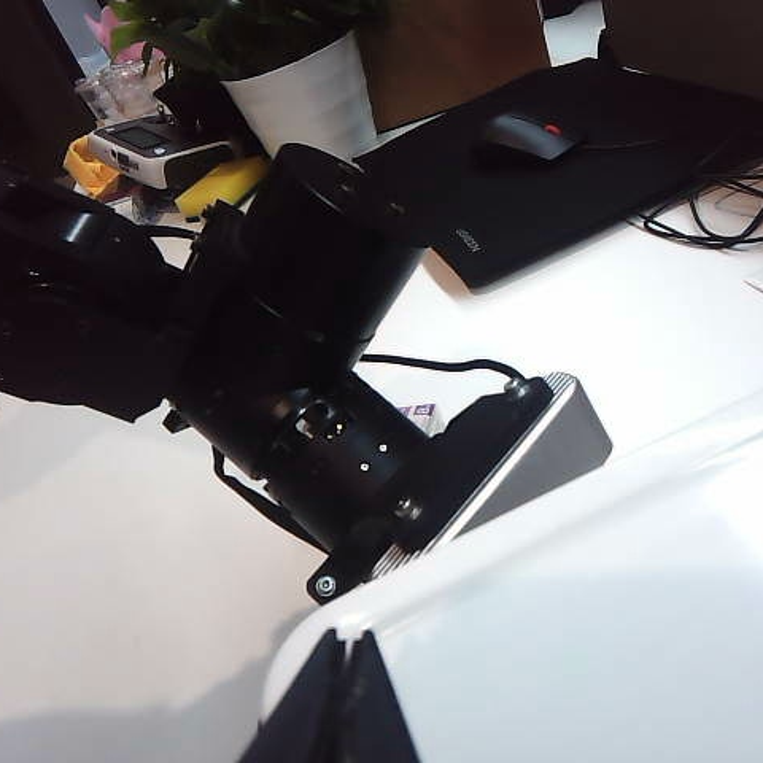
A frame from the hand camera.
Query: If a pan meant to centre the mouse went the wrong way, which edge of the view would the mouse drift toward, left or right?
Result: right
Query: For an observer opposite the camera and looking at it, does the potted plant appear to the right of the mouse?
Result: yes
